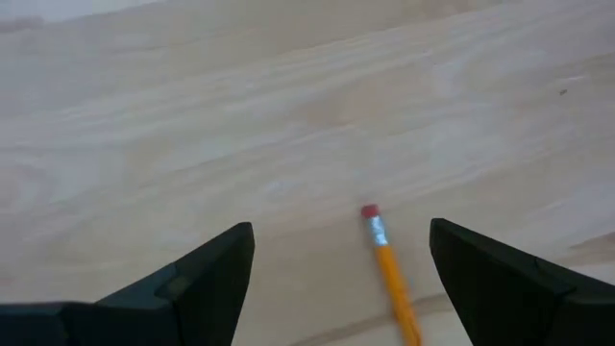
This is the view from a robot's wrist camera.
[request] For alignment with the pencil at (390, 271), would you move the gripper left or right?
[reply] Right
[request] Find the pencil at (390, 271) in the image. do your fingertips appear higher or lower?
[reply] Higher
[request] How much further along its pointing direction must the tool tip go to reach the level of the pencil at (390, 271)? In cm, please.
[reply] ~2.8 centimeters
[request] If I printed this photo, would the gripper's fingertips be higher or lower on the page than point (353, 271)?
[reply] Higher
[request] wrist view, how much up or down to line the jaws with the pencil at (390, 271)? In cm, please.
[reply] 3.9 centimeters down
